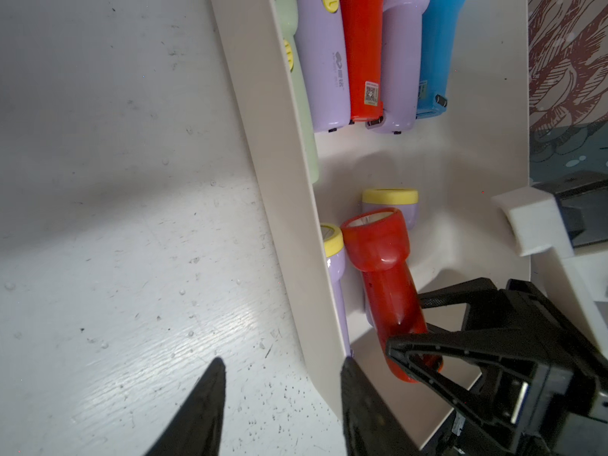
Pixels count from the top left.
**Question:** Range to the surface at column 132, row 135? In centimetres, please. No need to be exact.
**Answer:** 14

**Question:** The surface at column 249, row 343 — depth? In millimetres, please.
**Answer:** 199

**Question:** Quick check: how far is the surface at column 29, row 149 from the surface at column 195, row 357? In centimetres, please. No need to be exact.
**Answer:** 15

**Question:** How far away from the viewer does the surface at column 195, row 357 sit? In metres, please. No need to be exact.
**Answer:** 0.18

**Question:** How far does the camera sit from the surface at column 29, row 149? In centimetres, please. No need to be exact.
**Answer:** 12

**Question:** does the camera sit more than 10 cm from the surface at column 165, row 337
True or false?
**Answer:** True

